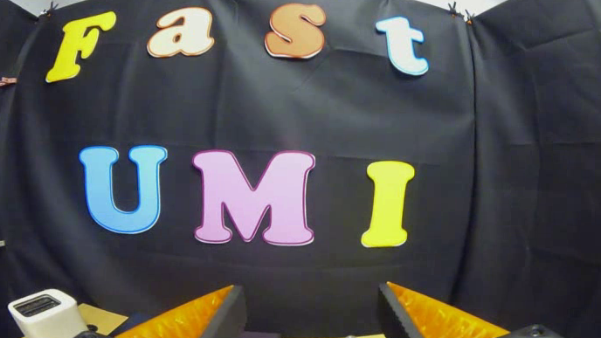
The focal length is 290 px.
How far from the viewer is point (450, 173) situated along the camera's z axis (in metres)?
0.939

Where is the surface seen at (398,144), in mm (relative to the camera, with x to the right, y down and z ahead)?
(326, -94, 911)

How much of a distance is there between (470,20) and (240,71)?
3.829ft

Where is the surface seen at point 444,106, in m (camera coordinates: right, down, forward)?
(0.545, -0.274, 0.972)

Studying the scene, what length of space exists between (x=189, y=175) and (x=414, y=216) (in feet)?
2.418

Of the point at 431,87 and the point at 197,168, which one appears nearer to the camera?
the point at 197,168

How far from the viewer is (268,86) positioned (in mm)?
840

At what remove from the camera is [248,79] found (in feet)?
2.712

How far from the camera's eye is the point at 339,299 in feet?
2.766

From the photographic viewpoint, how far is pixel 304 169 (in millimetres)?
845

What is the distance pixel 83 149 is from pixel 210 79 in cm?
51.7

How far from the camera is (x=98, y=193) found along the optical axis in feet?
2.513

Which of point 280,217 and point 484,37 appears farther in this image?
point 484,37

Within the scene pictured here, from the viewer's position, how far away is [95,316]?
64.1 cm

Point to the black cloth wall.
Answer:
(572, 197)

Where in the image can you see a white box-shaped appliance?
[46, 318]

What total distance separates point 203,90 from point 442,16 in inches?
43.59

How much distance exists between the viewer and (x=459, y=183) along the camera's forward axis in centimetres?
94.5
